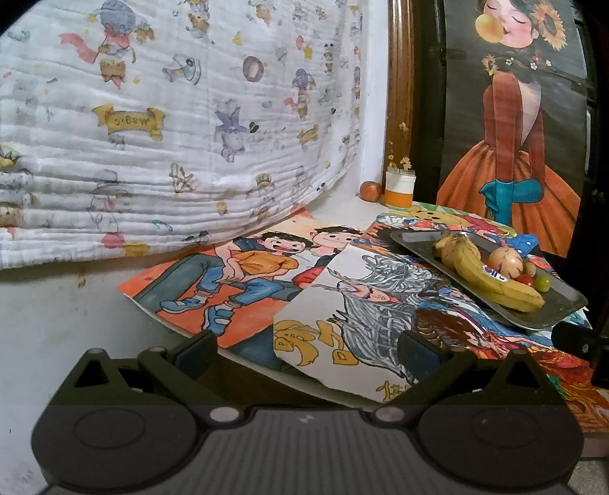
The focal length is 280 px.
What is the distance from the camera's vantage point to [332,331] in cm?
20.4

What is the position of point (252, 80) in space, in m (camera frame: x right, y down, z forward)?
(-0.065, -0.222, 0.286)

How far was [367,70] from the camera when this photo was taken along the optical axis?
27.46 inches

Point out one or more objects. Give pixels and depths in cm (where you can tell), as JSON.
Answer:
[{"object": "printed cloth", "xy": [171, 114], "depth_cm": 21.6}, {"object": "tray", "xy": [548, 316]}, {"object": "banana", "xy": [491, 278], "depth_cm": 26.1}]

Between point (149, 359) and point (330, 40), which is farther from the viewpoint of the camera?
point (330, 40)

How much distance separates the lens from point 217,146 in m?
0.28

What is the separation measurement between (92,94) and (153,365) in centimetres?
21.4

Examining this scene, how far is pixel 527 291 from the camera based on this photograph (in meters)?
0.23

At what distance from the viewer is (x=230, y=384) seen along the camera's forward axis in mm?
183

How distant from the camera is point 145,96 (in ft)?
0.60

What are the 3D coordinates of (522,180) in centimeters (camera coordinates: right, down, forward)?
(77.2, -30.0, 76.0)

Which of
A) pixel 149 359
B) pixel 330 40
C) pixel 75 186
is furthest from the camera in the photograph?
pixel 330 40

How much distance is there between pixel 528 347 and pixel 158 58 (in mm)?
428

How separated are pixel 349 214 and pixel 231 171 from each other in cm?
34.6

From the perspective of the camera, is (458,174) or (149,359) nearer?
(149,359)

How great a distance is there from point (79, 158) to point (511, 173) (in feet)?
3.69

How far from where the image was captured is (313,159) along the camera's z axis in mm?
470

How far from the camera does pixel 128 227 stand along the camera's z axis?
218 millimetres
